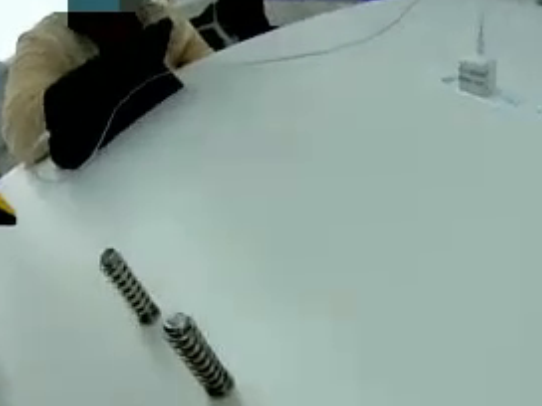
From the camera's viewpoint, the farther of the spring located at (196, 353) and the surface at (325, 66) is the surface at (325, 66).
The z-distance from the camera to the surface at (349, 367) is 0.198 meters.
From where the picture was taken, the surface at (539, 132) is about 0.329 meters away.
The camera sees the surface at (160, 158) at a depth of 0.459 meters.
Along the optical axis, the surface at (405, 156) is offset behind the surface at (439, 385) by 0.163 meters.
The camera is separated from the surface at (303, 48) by 0.660 meters.
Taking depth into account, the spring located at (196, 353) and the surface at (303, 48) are 0.583 meters apart.
